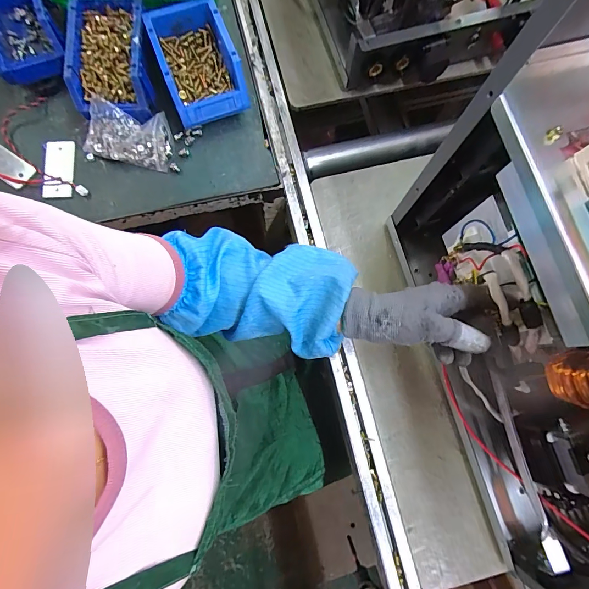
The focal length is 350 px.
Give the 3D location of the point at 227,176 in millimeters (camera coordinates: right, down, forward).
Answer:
(-101, -180, 532)

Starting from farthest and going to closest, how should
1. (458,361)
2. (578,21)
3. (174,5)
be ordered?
(174,5) → (458,361) → (578,21)

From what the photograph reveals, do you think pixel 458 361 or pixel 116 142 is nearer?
pixel 458 361

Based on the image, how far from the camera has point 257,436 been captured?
1.702 feet

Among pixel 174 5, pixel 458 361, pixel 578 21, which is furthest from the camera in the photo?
pixel 174 5

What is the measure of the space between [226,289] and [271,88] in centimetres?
41.7

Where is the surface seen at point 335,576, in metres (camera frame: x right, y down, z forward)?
(0.117, 0.802, 0.978)

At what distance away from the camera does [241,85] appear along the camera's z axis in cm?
52.5

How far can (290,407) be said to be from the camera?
592mm

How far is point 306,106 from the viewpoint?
1.967 ft

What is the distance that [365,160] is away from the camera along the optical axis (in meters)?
0.605

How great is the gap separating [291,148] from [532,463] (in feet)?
1.883

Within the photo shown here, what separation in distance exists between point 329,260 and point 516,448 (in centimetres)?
34.5

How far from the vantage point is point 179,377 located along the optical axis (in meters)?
0.287

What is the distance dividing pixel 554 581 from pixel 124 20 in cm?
92.2

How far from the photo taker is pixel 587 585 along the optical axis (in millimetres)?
387

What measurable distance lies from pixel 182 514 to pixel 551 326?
1.219 ft

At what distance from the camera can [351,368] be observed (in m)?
0.505

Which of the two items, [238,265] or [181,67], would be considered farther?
[181,67]

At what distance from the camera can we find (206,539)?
10.78 inches

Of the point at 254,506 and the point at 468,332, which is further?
the point at 254,506

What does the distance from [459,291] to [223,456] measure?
10.69 inches

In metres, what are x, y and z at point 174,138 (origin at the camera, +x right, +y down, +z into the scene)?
(-0.184, -0.240, 0.540)
